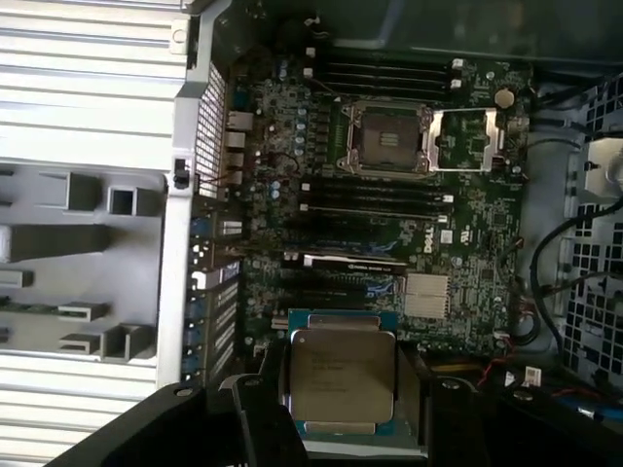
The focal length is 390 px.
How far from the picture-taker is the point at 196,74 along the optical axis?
26.5cm

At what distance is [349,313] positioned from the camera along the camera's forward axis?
0.535 ft

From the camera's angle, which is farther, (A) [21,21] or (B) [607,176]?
(A) [21,21]

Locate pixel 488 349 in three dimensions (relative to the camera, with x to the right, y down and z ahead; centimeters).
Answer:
(18.5, 11.7, 40.1)

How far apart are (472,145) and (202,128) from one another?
0.894ft

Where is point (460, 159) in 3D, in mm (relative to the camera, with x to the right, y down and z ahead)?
(154, -82, 397)

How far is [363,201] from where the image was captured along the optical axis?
39.8 cm

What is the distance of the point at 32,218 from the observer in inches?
16.60

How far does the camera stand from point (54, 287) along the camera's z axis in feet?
1.39

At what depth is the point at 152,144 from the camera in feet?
1.39

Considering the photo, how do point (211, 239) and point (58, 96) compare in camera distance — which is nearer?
point (211, 239)

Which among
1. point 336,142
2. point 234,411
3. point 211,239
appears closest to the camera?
point 234,411

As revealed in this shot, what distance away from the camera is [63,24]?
0.42 m

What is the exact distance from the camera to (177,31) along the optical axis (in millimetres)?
265

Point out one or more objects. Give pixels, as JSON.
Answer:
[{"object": "green motherboard", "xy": [389, 253]}]

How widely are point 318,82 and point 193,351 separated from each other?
0.28m

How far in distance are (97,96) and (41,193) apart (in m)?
0.12

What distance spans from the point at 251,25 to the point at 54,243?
0.26 m
